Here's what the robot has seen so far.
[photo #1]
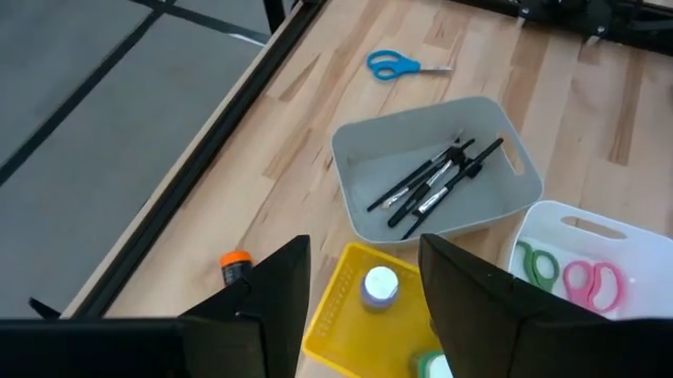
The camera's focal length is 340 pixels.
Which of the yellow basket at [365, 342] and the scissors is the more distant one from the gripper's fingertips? The scissors.
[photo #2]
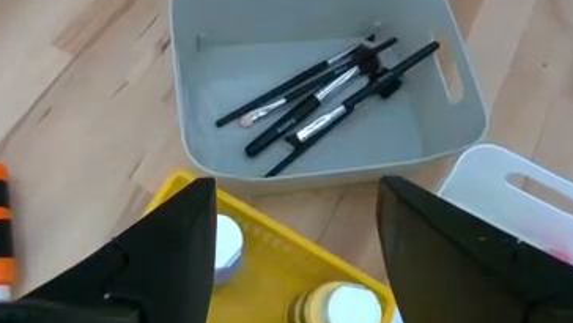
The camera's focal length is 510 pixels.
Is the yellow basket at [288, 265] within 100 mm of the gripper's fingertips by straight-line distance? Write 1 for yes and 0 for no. 0
